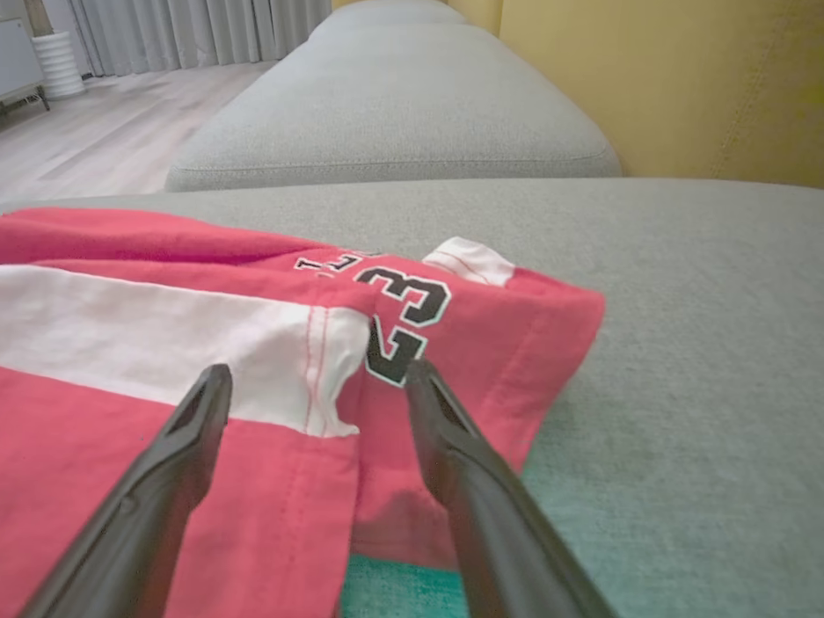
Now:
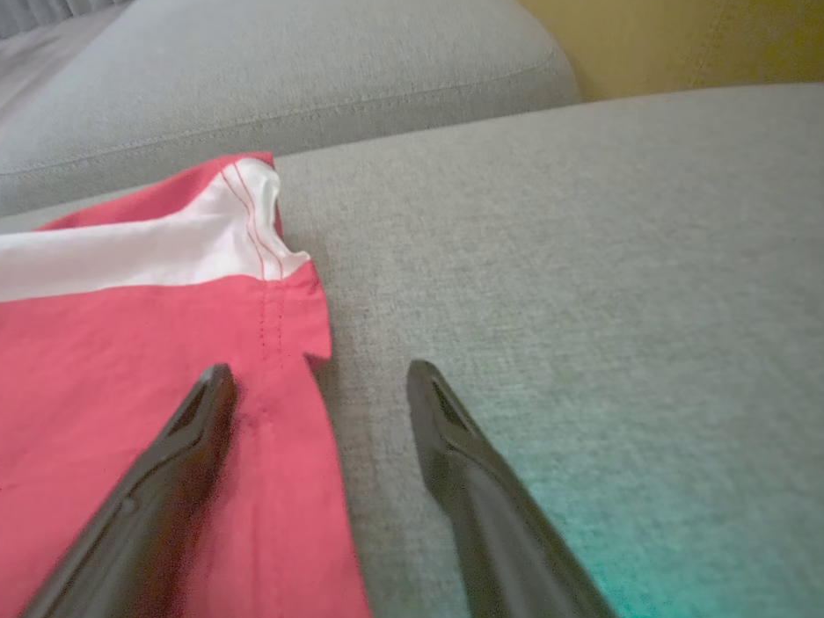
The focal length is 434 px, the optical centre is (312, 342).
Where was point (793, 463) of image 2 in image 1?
[704, 303]
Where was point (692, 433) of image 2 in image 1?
[659, 290]
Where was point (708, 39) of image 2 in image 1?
[720, 152]
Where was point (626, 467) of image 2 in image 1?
[627, 295]
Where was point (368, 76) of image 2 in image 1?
[471, 144]
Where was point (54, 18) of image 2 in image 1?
[165, 67]
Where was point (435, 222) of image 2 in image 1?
[533, 212]
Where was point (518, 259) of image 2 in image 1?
[580, 230]
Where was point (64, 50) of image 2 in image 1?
[172, 95]
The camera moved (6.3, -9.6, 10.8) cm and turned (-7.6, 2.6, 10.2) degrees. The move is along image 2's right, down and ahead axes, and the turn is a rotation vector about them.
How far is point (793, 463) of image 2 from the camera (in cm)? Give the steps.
Match in image 1: (704, 303)
Lens distortion: too large to triangulate
Estimated depth: about 8.0 cm
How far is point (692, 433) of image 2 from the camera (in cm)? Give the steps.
Match in image 1: (659, 290)
Lens distortion: too large to triangulate
Estimated depth: about 8.7 cm
